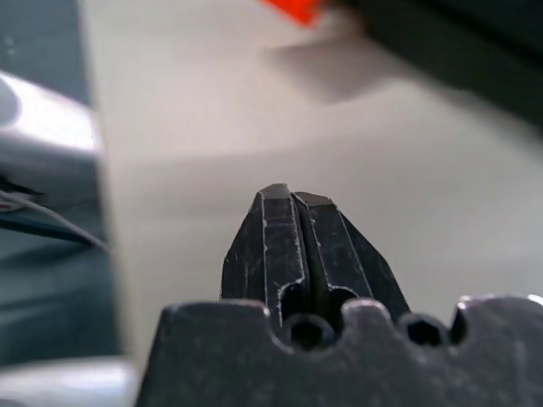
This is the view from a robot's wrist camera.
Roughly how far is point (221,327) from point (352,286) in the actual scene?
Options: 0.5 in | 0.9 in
0.9 in
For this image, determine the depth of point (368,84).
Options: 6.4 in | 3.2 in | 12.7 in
6.4 in
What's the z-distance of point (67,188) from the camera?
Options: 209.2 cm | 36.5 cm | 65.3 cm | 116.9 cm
36.5 cm
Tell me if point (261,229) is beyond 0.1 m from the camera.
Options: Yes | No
No
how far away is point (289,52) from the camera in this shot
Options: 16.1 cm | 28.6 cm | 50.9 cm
16.1 cm
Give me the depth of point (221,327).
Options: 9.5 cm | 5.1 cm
5.1 cm
